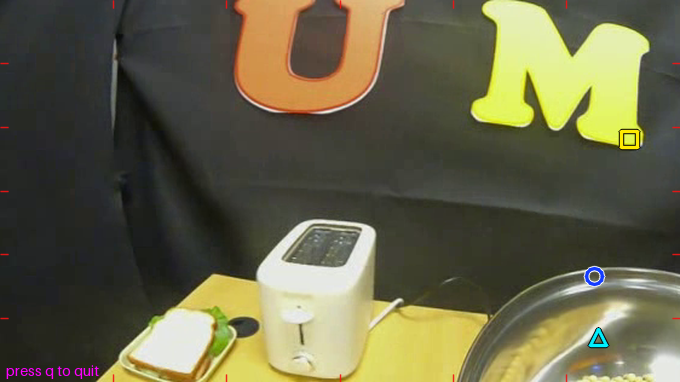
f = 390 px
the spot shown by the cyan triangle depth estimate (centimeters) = 17.8
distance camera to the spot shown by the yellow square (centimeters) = 58.0
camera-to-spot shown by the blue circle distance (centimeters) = 18.7
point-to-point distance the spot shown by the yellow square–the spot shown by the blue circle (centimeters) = 58.1
